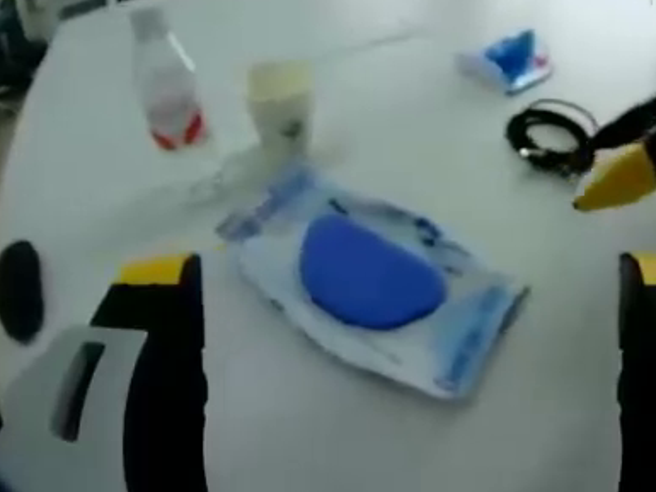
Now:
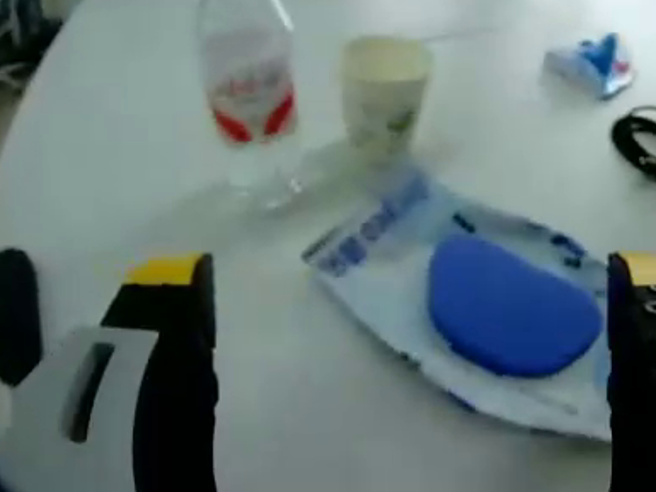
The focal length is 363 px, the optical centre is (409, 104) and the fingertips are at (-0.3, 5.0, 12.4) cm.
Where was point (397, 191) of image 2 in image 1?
[283, 183]
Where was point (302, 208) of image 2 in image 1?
[225, 199]
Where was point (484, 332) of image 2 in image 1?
[339, 291]
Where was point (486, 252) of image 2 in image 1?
[350, 229]
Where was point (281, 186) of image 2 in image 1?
[208, 182]
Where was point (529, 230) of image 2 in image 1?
[391, 214]
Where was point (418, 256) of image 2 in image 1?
[297, 231]
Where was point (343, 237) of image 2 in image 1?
[244, 217]
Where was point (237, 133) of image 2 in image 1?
[165, 144]
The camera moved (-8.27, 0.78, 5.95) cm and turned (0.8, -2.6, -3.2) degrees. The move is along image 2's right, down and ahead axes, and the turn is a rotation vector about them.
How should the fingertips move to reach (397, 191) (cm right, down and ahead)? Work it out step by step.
Match in image 1: (283, 183)
Lens distortion: too large to triangulate
Depth ~ 21.7 cm
Right of the camera = (x - centre x) * depth / focal length = (397 - 409) * 21.7 / 363 = -0.7 cm
Down from the camera = (y - centre y) * depth / focal length = (191 - 104) * 21.7 / 363 = 5.2 cm
From the fingertips = (right, down, depth) - fingertips = (-0.7, 5.2, 21.7) - (-0.3, 5.0, 12.4) = (-0.4, 0.2, 9.3) cm
Is that point where the fingertips would close? no
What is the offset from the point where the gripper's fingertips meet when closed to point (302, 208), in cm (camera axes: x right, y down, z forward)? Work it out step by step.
Match in image 1: (225, 199)
Lens distortion: too large to triangulate
Depth ~ 22.5 cm
Right of the camera ~ -7.0 cm
Down from the camera ~ 6.9 cm
From the fingertips = (right, down, depth) - fingertips = (-7.0, 6.9, 22.5) - (-0.3, 5.0, 12.4) = (-6.7, 1.9, 10.1) cm
Is that point where the fingertips would close? no
